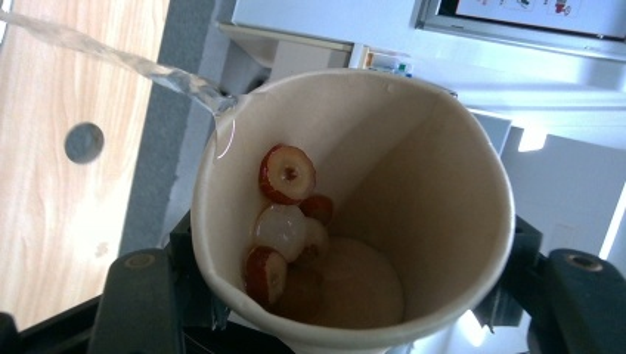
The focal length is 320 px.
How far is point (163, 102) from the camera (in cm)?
133.0
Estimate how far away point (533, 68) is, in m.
1.246
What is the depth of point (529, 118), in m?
1.777
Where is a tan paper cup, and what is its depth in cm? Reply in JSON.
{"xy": [391, 139], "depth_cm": 11.2}
